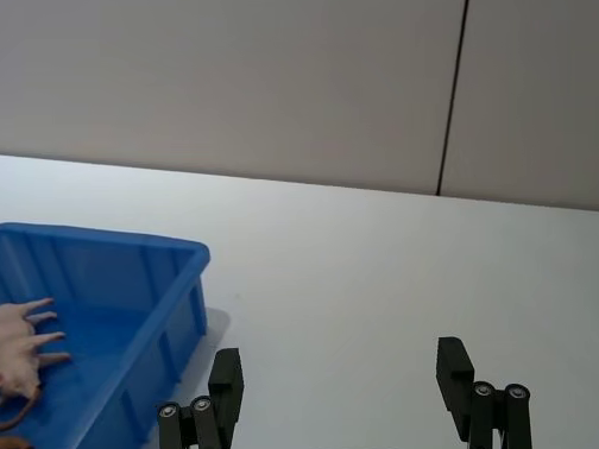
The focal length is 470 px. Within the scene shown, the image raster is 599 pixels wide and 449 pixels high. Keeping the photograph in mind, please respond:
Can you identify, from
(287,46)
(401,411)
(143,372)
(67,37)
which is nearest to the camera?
(143,372)

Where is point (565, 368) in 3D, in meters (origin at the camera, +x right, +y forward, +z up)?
(0.193, 0.324, -0.105)

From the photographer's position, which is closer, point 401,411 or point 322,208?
point 401,411

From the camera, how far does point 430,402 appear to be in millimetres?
305

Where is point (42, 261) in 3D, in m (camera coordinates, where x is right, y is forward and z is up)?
(-0.201, 0.376, -0.030)

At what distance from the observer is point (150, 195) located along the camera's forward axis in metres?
0.551

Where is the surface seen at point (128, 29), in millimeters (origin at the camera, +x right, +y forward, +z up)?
(-187, 529, 215)

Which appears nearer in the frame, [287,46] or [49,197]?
[287,46]

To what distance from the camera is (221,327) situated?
0.371 metres

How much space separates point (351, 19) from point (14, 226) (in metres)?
0.356

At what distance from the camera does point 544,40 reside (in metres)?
0.437

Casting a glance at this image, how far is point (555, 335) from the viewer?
0.353 m

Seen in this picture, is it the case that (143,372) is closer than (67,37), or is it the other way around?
(143,372)

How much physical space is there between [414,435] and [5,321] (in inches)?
11.43

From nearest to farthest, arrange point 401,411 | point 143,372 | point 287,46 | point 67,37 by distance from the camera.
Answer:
1. point 143,372
2. point 401,411
3. point 287,46
4. point 67,37

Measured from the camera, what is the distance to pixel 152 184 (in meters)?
0.572

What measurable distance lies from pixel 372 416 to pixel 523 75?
1.192 feet

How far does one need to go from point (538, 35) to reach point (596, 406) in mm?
335

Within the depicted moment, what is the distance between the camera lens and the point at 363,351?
34.7cm

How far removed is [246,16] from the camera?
0.495 meters

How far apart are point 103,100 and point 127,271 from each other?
30.5 centimetres

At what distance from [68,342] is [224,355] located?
0.242 m

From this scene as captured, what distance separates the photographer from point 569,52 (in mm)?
436
